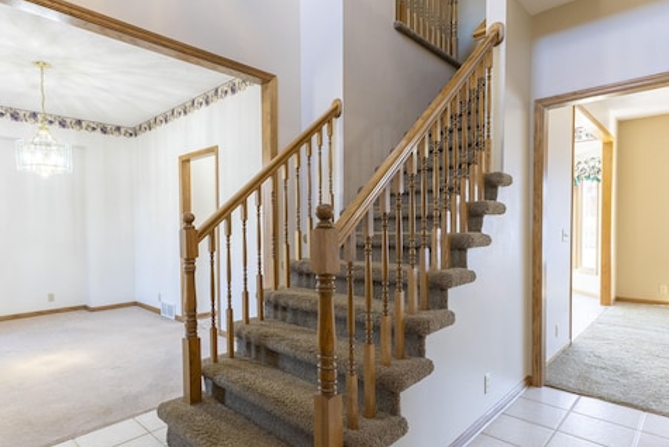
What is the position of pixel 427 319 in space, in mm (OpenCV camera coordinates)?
(417, 442, 1807)

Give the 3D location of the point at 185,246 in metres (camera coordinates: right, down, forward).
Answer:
(-0.83, 0.13, 2.09)

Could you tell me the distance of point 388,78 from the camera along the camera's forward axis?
138 inches

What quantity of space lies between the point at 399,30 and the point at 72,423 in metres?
3.94

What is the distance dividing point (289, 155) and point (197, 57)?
855 mm

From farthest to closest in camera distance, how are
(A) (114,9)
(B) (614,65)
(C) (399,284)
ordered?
(B) (614,65)
(A) (114,9)
(C) (399,284)

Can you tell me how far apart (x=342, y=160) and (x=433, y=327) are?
5.32ft

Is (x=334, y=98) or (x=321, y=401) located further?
(x=334, y=98)

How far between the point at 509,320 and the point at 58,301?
5.68 metres

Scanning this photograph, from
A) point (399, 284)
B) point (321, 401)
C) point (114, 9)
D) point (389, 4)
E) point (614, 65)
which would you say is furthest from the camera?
point (389, 4)

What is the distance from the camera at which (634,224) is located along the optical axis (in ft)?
20.1

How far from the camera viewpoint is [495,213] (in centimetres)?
241

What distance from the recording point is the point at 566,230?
383cm

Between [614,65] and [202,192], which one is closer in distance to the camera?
[614,65]

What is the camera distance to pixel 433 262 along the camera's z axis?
2.07m

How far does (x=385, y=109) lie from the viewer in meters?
3.48

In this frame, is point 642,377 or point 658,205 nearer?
point 642,377

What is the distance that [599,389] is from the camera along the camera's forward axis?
9.72ft

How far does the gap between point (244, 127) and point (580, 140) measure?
18.6 feet

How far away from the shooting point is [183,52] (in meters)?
2.44

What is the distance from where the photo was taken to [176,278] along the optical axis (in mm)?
4835

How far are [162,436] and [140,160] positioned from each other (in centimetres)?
446

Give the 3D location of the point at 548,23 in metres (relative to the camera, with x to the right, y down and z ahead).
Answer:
(1.55, -1.45, 3.06)
